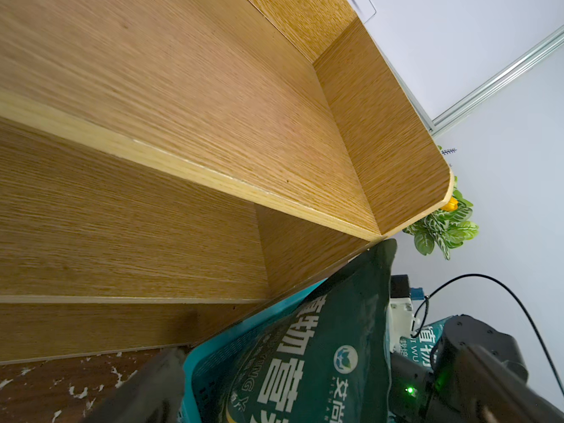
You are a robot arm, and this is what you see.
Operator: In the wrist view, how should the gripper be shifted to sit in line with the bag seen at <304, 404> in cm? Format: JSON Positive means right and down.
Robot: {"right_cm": -0.7, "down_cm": 13.1}
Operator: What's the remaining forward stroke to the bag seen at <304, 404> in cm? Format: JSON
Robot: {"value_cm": 6.1}
